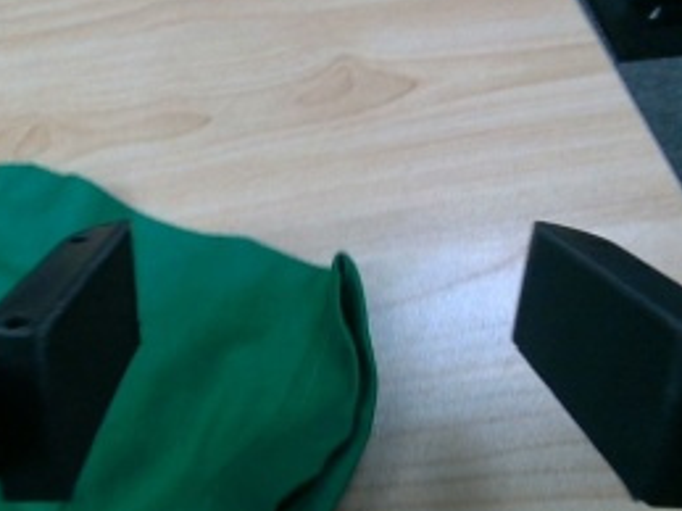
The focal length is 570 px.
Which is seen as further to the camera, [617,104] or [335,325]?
[617,104]

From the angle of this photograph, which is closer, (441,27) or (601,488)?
(601,488)

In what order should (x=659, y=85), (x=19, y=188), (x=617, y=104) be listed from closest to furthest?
(x=19, y=188), (x=617, y=104), (x=659, y=85)

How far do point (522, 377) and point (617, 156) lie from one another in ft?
0.244

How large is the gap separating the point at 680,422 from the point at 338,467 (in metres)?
0.072

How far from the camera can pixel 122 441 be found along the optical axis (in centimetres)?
12.8

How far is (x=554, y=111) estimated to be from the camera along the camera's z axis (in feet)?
0.592

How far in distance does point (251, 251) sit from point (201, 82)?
7.2 centimetres

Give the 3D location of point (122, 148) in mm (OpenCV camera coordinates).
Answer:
(-69, -34, 173)

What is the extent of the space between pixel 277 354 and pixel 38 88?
0.432 ft

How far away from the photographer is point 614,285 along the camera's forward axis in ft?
0.268

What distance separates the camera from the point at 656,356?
74 millimetres

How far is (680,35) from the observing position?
112.1 centimetres

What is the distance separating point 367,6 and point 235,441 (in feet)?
0.509

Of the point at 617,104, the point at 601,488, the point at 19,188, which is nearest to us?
the point at 601,488

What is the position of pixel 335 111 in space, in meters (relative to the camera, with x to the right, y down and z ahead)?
(-0.002, -0.045, 0.180)

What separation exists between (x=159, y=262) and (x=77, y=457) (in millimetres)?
81

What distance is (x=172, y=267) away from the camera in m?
0.148

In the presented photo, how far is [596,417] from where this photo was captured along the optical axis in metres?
0.087

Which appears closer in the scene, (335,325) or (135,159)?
(335,325)

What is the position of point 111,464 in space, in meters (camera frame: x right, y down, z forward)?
(-0.052, 0.048, 0.126)

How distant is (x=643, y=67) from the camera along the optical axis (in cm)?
110.4

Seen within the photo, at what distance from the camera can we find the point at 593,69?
0.189m
